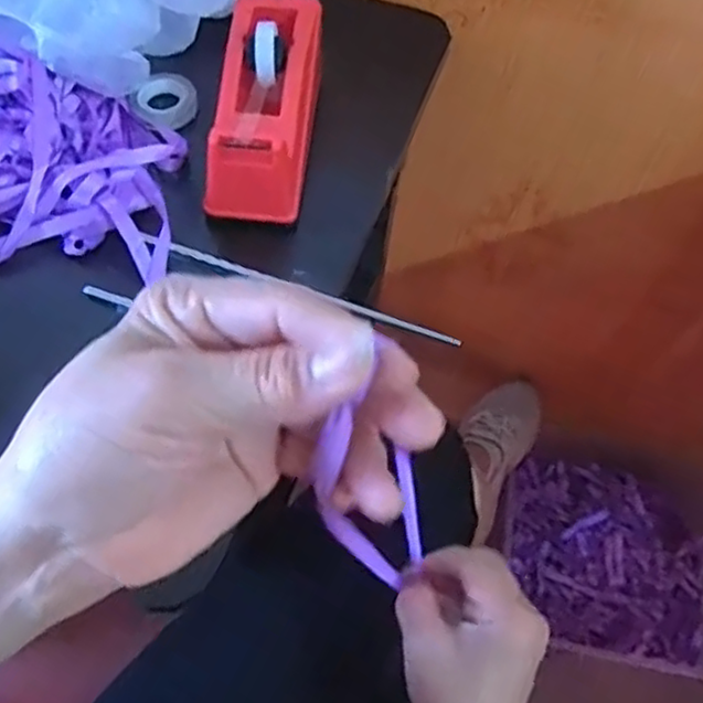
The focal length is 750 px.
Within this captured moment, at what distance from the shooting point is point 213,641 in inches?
19.68

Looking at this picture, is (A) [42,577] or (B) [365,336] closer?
(B) [365,336]

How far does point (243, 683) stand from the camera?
0.492m

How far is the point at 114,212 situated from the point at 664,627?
0.930 metres

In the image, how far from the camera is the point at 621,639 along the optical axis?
40.32 inches

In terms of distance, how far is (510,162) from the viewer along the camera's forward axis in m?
0.753

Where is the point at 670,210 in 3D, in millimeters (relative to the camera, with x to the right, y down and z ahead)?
(317, -141, 763)

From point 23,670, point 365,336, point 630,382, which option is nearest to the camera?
point 365,336

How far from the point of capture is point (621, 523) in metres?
1.045

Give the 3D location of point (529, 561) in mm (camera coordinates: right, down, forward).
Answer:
(242, 287, 1047)

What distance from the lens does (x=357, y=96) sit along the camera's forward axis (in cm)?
61.7

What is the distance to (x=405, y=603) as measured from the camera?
42.8 centimetres

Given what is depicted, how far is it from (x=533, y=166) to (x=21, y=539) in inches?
25.86

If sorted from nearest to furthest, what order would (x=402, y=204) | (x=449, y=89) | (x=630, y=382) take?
(x=449, y=89)
(x=402, y=204)
(x=630, y=382)

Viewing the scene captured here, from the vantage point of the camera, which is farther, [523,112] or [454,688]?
[523,112]

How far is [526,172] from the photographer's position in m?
0.763

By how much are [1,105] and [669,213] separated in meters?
0.622

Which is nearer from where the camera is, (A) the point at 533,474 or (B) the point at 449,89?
(B) the point at 449,89

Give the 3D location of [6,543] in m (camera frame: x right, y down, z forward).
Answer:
(-0.097, 0.054, 0.207)

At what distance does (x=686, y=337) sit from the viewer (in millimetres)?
954

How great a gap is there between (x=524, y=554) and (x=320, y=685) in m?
0.622

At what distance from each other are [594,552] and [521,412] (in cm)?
21.0

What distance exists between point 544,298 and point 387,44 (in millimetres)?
444
